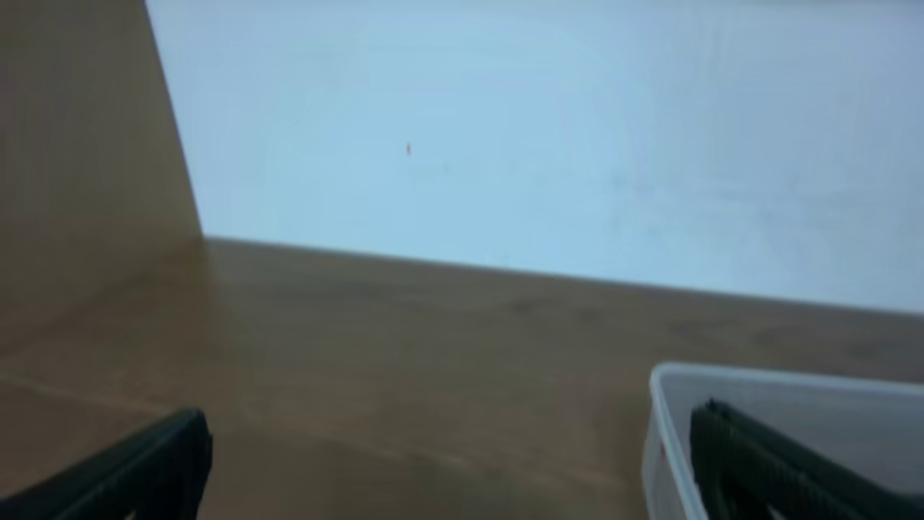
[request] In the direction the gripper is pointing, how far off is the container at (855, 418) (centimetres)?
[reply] about 18.8 centimetres
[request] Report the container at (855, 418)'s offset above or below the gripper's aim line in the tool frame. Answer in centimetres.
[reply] down 18.3 centimetres
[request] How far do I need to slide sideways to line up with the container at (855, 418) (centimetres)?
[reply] right 28.9 centimetres
